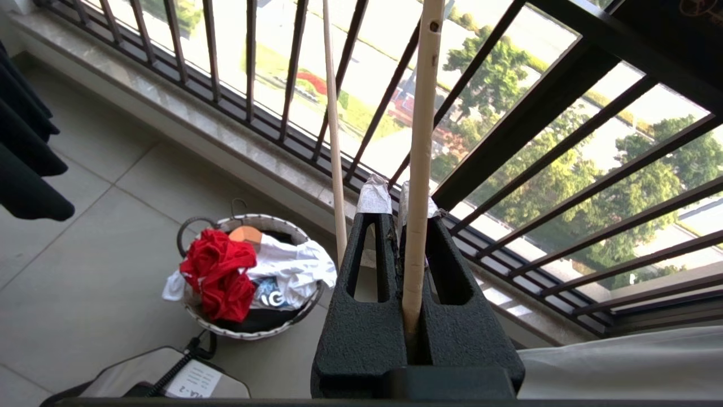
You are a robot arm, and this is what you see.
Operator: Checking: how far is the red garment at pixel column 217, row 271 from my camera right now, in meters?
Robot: I'd estimate 0.876 meters.
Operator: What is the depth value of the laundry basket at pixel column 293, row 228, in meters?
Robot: I'd estimate 1.088 meters.
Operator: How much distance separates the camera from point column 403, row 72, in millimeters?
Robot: Depth: 805 millimeters.
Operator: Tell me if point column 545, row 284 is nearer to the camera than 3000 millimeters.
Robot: yes
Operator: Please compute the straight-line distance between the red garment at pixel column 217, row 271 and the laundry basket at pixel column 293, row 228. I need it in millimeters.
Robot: Close to 269 millimeters.
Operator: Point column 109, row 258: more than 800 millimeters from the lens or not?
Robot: yes
